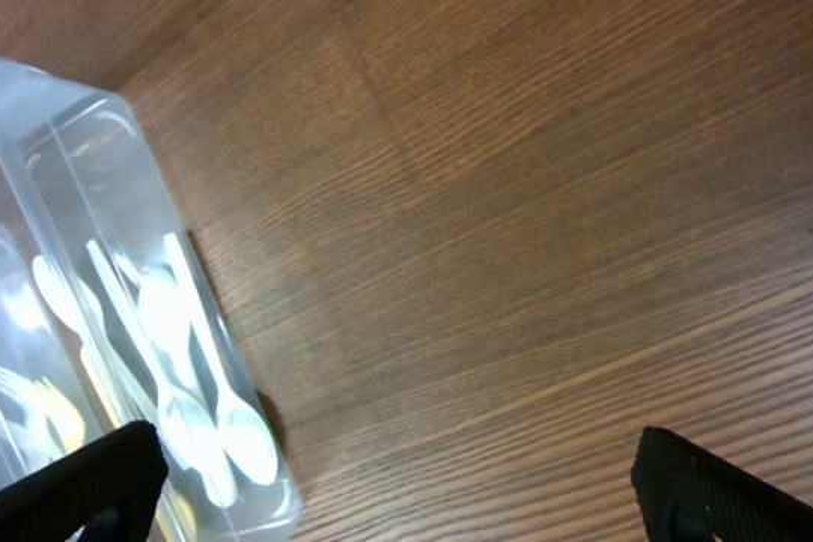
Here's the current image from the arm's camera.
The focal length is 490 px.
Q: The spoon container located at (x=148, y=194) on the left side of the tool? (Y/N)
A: Y
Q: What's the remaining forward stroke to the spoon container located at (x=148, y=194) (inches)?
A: ~9 inches
